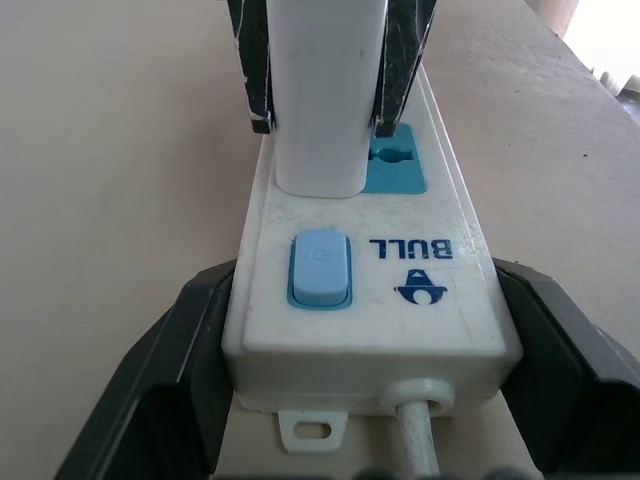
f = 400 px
depth at the power strip at x=364, y=300: 8 centimeters
Distance (the surface at x=417, y=209, the surface at x=317, y=409): 5 centimeters
depth reading for the surface at x=317, y=409: 9 centimeters
the surface at x=417, y=209 depth (from camera): 10 centimeters
line length the power strip at x=364, y=300 to the surface at x=480, y=310: 2 centimeters
line length the surface at x=333, y=306 to the surface at x=470, y=49: 22 centimeters
the surface at x=470, y=49 depth estimate: 23 centimeters
less depth (the surface at x=602, y=301 vs the surface at x=333, y=306): The surface at x=333, y=306
